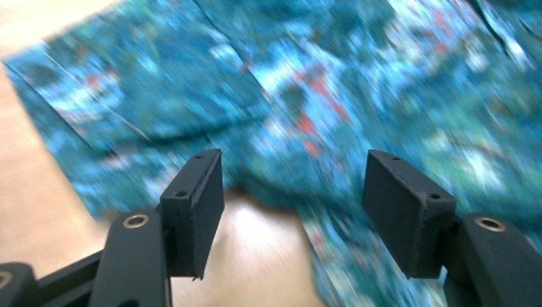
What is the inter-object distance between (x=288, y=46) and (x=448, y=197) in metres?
0.139

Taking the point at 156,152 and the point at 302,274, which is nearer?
the point at 302,274

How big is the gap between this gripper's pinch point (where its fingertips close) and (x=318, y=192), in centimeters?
2.3

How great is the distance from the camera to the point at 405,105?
0.159 m

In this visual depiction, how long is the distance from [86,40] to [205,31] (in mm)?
75

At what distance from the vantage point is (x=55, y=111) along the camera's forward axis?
14.8 centimetres

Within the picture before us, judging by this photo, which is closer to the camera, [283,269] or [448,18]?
[283,269]

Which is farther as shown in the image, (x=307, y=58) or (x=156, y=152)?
(x=307, y=58)

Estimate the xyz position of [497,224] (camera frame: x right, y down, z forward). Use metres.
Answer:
(0.053, 0.016, 0.064)

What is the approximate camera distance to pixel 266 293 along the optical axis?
11.3 cm

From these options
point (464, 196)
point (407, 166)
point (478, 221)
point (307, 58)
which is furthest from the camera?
point (307, 58)

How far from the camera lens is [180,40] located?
178mm

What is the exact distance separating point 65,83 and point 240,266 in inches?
5.59

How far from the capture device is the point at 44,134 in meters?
0.141

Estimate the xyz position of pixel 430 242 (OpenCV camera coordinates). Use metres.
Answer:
(0.040, 0.022, 0.069)

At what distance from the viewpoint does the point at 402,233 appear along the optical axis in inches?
3.01

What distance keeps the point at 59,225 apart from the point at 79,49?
0.112 metres

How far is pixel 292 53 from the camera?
17.5 cm

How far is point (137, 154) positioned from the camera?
13.9 cm

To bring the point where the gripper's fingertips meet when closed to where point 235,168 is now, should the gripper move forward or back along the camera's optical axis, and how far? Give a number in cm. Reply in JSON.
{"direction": "forward", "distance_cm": 2.4}

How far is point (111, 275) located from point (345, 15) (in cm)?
19.2

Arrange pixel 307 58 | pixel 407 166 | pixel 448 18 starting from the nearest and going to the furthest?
pixel 407 166 < pixel 307 58 < pixel 448 18

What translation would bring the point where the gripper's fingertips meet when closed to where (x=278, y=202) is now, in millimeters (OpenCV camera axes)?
(-6, 16, 17)

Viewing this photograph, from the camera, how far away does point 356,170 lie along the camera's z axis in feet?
0.435

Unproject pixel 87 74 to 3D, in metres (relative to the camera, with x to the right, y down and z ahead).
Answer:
(-0.107, -0.046, 0.161)

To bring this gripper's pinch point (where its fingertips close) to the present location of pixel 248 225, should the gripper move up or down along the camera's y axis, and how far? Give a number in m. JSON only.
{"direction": "down", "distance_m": 0.025}

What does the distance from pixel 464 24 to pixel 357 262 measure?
18.4 cm
